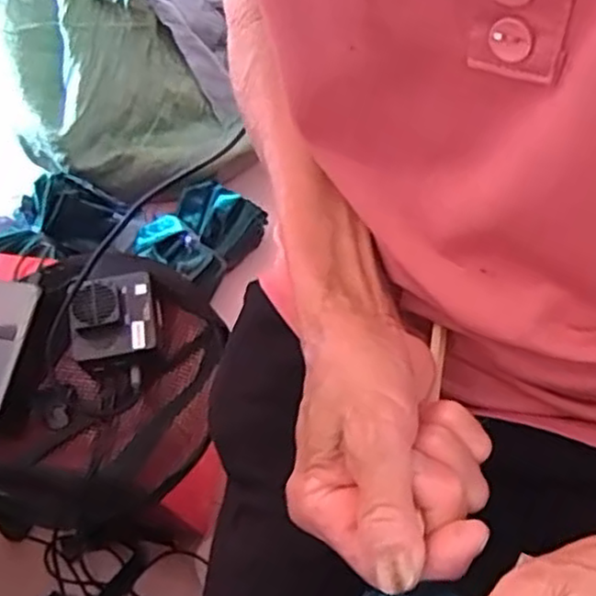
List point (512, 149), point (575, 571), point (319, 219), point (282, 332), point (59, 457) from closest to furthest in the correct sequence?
point (575, 571) < point (512, 149) < point (319, 219) < point (282, 332) < point (59, 457)

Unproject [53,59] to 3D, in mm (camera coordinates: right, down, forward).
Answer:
(-347, -339, 1036)

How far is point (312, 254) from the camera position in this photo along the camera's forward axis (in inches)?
12.48

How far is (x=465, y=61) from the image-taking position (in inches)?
8.44

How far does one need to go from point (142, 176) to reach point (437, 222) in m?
0.847

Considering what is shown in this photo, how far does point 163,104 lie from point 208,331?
1.728 feet

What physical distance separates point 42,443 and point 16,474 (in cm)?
3.3

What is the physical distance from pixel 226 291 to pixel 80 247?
8.80 inches

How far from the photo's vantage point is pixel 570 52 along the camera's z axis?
192mm

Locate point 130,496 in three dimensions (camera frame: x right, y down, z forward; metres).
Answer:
(-0.144, 0.172, 0.598)

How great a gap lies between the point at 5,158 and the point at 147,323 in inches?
29.44

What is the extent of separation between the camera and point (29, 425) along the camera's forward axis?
2.077 ft

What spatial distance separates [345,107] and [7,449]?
503 mm

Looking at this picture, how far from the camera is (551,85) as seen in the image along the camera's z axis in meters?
0.201

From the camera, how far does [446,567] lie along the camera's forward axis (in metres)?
0.236

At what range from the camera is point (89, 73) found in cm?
99.8

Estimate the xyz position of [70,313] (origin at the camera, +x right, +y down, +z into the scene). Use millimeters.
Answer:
(-199, 15, 620)

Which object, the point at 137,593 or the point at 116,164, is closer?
the point at 137,593

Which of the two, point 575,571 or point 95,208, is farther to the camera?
point 95,208

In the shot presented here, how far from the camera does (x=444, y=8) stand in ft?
0.670

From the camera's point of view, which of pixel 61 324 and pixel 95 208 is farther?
pixel 95 208

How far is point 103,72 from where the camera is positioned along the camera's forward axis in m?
1.009

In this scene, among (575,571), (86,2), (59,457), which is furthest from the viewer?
(86,2)
